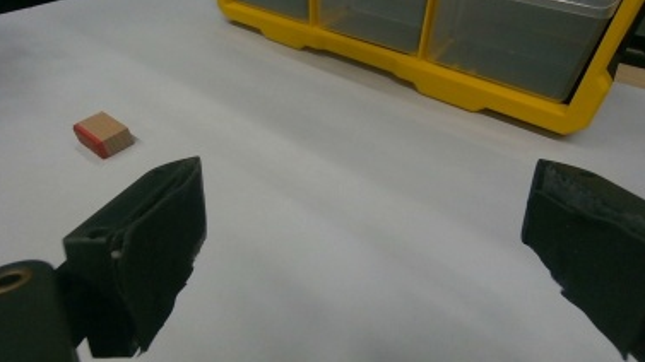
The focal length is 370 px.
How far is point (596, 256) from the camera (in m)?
0.07
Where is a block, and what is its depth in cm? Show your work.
Location: (103, 135)
Endpoints: (85, 144), (123, 125)
Span in pixels = sqrt((123 - 85)^2 + (144 - 125)^2) = 42 px
True span ≈ 3.0 cm
Distance from the camera = focal length * true span / span in pixels = 370 * 3.0 / 42 = 26.4 cm
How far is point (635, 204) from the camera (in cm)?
6.7
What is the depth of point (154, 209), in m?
0.07
